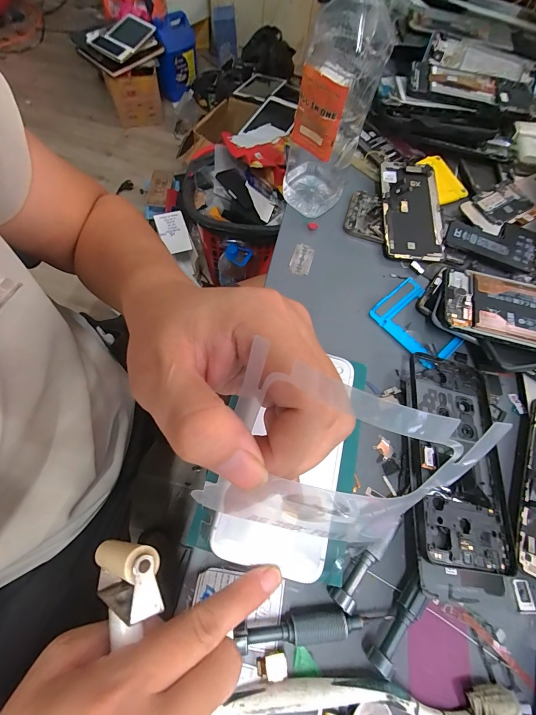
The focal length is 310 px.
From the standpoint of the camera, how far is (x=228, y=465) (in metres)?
0.114

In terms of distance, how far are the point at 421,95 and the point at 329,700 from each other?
0.587 meters

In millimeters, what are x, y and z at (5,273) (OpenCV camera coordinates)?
(-168, -54, 200)

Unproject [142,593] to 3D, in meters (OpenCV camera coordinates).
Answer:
(-0.055, 0.104, 0.137)

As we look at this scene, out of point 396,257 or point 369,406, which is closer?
point 369,406

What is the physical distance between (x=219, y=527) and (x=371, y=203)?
371 millimetres

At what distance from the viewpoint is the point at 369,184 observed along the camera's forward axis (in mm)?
382

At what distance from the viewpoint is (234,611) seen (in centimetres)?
17.0

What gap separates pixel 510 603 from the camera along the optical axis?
0.734 ft

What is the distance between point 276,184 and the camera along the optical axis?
89.1 cm

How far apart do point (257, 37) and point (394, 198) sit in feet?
6.447

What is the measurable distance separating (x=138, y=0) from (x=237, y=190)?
1564 mm

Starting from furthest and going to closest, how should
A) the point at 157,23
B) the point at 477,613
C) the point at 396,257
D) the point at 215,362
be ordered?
the point at 157,23
the point at 396,257
the point at 477,613
the point at 215,362

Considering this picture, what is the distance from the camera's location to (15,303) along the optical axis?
212mm

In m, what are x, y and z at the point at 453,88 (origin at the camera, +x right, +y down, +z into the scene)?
(0.231, -0.335, 0.387)

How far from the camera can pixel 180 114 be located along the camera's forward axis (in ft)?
4.973

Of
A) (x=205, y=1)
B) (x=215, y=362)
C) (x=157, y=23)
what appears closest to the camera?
(x=215, y=362)

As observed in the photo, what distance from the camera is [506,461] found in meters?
0.262

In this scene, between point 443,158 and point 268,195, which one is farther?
point 268,195

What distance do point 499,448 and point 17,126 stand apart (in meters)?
0.463

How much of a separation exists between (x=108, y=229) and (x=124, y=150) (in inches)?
61.98

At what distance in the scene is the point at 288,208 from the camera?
36.5 centimetres
